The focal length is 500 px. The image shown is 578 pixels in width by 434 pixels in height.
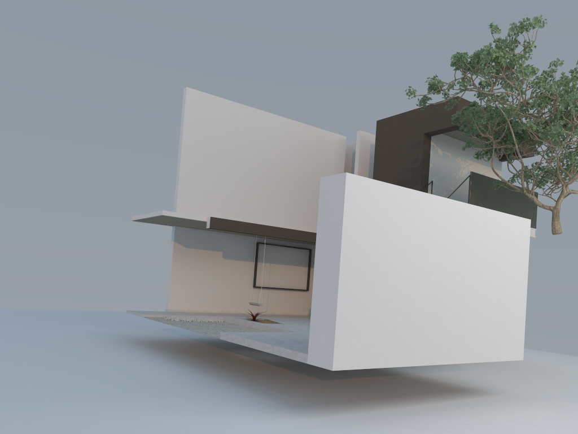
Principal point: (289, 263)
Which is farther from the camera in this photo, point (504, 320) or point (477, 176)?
point (477, 176)

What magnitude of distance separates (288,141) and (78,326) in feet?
26.3

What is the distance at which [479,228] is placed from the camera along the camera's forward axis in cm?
755

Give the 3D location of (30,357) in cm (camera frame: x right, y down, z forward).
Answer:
(-455, 164, 877)

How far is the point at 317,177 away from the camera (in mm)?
15448

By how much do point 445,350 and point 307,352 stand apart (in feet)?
6.81

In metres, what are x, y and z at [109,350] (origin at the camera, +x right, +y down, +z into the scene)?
(-3.68, 1.76, 10.23)

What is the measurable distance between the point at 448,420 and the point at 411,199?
294 cm

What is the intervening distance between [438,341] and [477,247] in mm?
1617

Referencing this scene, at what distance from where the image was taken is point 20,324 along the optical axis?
44.4ft

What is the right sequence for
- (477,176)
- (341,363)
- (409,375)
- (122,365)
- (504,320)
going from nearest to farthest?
(341,363) < (504,320) < (122,365) < (409,375) < (477,176)

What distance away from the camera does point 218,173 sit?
1345 centimetres

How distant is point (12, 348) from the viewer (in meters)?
9.51

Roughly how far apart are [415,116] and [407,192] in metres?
7.47

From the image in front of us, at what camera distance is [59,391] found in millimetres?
6530

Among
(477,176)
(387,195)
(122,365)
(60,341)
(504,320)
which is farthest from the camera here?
(477,176)

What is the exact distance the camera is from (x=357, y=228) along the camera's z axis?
6.07 m

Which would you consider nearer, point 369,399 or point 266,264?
point 369,399

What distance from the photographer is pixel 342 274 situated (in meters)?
5.94

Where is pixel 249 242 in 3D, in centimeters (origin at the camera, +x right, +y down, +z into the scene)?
(-111, -60, 1405)

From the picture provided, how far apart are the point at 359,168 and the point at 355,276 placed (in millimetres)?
9887

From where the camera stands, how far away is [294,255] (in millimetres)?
14935

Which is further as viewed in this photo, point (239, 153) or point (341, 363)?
point (239, 153)
